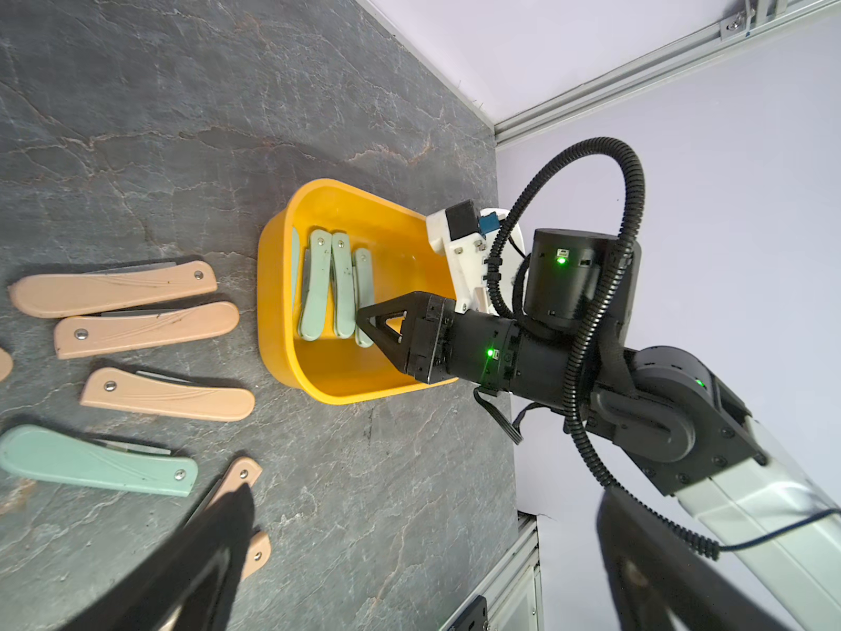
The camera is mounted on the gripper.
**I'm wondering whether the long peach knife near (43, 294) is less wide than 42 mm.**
yes

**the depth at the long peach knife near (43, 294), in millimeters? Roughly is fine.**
190 mm

